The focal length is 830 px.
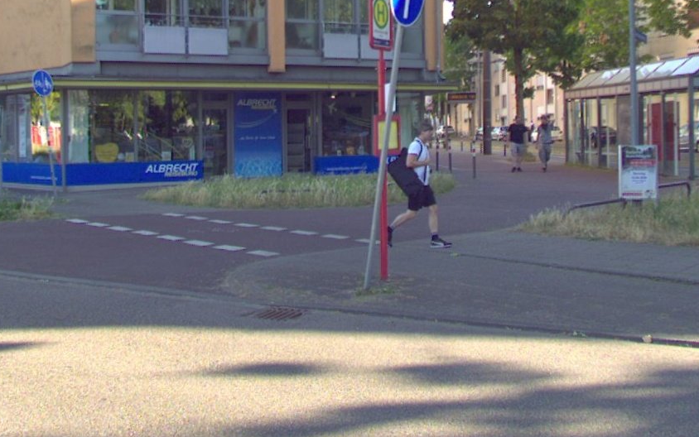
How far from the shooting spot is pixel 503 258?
10586 mm

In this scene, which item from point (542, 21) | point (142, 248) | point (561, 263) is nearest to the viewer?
point (561, 263)

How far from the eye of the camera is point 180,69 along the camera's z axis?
67.4 ft

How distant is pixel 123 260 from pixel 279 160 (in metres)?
12.8

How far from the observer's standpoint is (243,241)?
490 inches

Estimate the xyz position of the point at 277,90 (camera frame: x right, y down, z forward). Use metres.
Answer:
(-1.98, -3.36, 22.05)

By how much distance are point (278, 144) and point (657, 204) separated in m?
11.7

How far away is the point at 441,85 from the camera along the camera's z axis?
2417 cm

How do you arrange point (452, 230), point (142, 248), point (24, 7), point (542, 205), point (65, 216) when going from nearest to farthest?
point (142, 248)
point (452, 230)
point (65, 216)
point (542, 205)
point (24, 7)

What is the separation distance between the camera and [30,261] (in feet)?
34.8

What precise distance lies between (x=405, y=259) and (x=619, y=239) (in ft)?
11.5

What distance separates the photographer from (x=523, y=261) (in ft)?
34.0

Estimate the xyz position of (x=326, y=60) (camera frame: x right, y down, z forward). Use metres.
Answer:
(-0.63, -4.23, 22.40)

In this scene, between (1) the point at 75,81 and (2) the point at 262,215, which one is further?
(1) the point at 75,81

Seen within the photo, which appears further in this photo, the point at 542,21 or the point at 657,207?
the point at 542,21

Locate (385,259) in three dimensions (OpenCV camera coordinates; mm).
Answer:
(443, 491, 10770)

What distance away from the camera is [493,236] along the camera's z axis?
1281cm

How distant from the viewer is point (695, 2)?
4146cm

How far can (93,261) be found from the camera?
35.4 ft

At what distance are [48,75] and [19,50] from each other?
14.2 feet

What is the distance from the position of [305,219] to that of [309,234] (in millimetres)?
2027

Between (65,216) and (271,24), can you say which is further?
(271,24)

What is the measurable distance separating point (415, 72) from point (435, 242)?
13.3 meters
